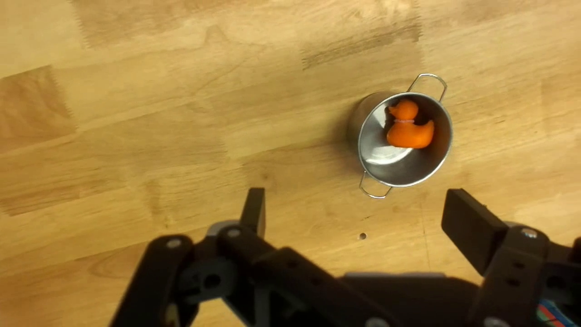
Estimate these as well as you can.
What is the Euclidean distance between the silver pot at pixel (401, 175) and the orange rubber duck at pixel (411, 134) in cm?
4.6
What's the depth of the silver pot at pixel (401, 175) in this frame in cm?
36.7
which is nearer, the point at (93, 198) or the point at (344, 17)
point at (344, 17)
How far away does the orange rubber duck at pixel (411, 134) sit from the point where this was shot in cm?
35.9
